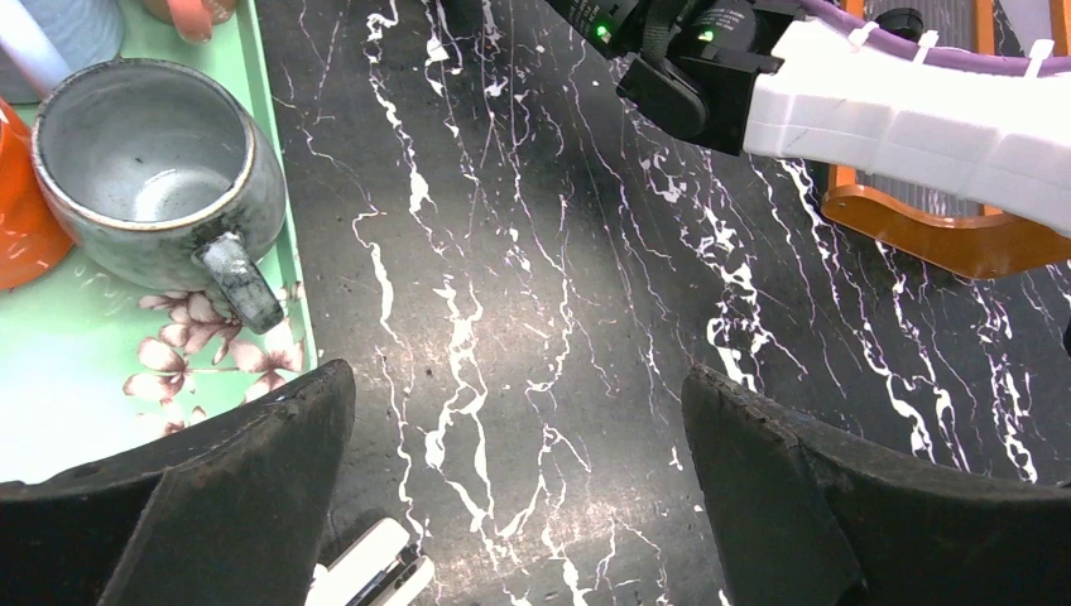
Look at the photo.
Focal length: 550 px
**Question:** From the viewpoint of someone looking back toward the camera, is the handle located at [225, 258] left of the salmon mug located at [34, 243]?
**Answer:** yes

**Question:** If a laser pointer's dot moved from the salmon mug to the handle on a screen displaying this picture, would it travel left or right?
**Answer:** right

